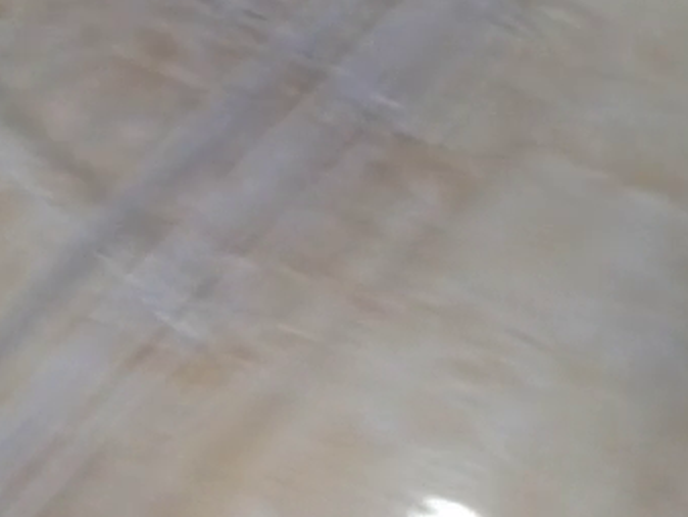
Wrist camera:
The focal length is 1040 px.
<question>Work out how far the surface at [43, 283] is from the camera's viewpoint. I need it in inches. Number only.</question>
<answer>15.6</answer>
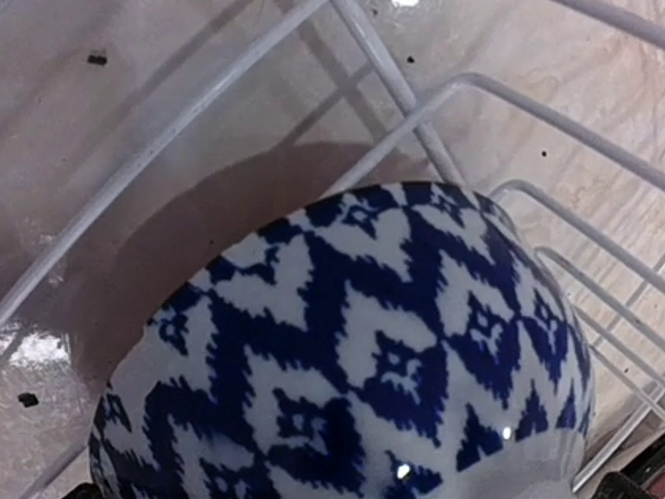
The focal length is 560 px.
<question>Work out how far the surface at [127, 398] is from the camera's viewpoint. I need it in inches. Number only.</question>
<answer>3.2</answer>
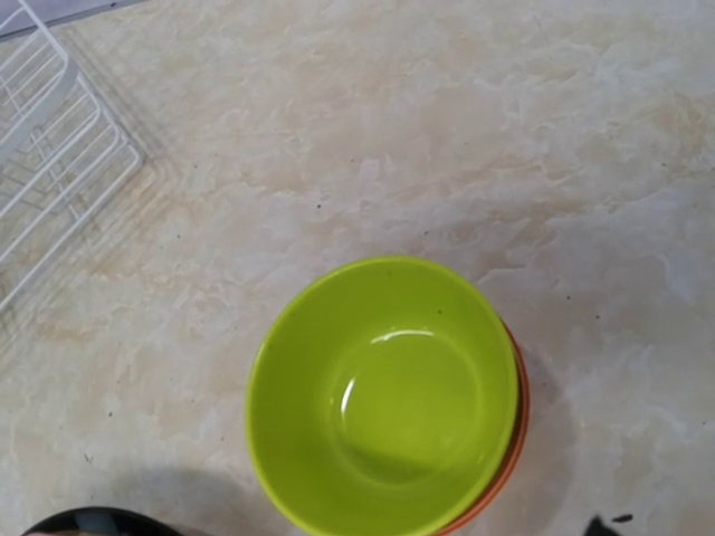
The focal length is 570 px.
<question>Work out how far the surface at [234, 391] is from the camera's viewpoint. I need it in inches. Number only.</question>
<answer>12.4</answer>
